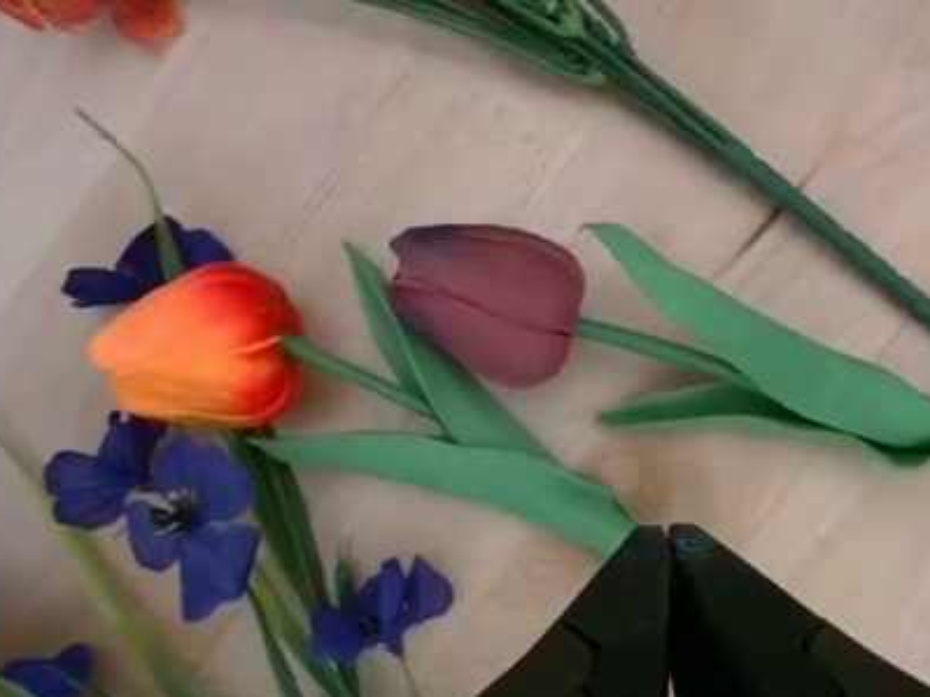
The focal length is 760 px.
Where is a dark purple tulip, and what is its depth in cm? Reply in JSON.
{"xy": [495, 297], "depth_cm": 15.9}
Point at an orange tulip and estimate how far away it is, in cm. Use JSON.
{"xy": [201, 343], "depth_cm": 15.7}
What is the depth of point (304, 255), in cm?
19.0
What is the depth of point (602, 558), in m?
0.189
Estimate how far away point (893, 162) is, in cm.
19.6
